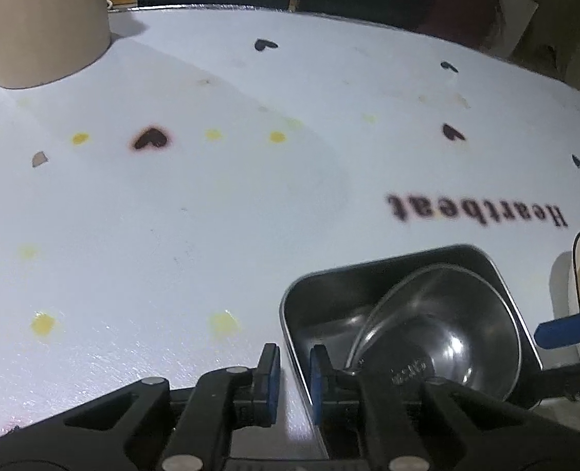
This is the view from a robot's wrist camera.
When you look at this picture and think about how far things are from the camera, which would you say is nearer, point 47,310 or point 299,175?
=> point 47,310
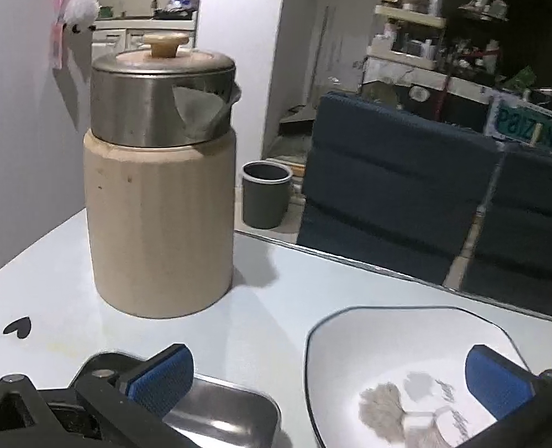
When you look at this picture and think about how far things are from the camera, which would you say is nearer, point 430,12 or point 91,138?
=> point 91,138
